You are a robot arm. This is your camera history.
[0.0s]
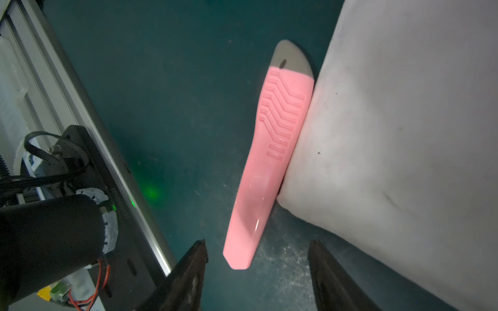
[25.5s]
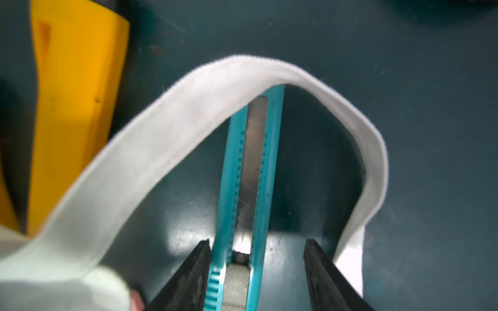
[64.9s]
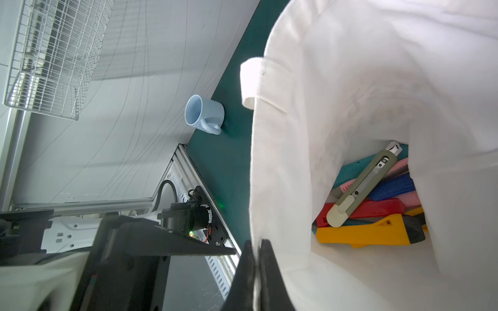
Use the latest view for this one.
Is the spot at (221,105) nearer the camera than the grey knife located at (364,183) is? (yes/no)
No
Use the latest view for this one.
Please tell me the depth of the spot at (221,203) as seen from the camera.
522 millimeters
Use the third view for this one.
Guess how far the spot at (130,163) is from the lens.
627 millimeters
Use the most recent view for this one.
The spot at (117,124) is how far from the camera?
530 millimeters
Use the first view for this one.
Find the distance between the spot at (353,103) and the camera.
105 millimeters
